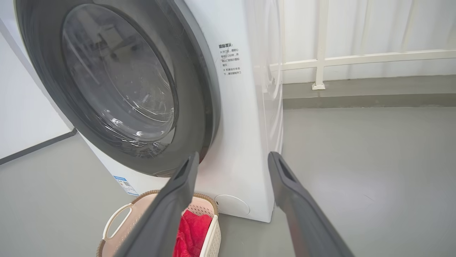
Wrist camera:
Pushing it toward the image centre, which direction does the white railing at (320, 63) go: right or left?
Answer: left
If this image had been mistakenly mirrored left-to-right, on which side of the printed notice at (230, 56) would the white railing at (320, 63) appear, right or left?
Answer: left
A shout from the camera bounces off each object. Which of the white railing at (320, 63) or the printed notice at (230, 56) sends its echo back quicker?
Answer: the printed notice
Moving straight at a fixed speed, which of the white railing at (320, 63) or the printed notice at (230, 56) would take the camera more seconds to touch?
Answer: the white railing
